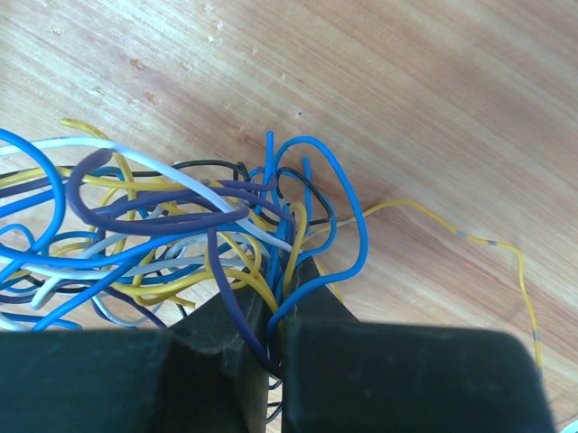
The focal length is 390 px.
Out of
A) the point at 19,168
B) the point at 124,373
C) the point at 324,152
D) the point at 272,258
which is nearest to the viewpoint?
the point at 124,373

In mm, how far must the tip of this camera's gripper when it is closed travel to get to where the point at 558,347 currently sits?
129

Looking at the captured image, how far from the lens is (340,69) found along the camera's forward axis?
4.85 inches

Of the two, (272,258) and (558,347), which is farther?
(558,347)

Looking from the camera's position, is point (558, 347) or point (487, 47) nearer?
point (487, 47)

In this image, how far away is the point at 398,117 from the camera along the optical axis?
0.13 m

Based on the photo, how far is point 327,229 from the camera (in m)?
0.15

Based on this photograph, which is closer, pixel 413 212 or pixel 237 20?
pixel 237 20

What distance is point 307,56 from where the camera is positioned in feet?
0.40

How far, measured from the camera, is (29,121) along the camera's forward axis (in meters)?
0.14

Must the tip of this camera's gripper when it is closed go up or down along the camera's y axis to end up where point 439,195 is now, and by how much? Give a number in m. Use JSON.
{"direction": "up", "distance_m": 0.025}

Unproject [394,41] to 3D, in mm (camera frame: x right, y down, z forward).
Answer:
(32, -54, 118)

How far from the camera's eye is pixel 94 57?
13.0 centimetres

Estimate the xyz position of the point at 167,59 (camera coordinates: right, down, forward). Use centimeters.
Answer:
(-4.0, -5.2, 12.8)

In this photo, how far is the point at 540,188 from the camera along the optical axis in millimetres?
134

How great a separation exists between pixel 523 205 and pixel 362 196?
58 mm

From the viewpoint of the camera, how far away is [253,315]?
0.281 feet

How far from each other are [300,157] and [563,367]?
0.15 meters

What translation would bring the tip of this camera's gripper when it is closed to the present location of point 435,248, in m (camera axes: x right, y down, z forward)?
(0.061, -0.005, 0.000)

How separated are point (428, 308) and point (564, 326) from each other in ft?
0.19

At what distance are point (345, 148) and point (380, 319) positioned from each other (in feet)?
0.26

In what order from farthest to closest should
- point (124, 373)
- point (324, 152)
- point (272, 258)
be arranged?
point (324, 152), point (272, 258), point (124, 373)

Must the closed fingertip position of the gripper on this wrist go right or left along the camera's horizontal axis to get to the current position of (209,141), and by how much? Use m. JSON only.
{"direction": "left", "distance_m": 0.024}

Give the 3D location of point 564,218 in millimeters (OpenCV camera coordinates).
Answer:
(100, 1, 138)

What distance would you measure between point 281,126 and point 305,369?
0.365 feet

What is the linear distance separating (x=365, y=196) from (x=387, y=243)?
0.02 m

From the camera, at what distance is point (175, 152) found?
14.3cm
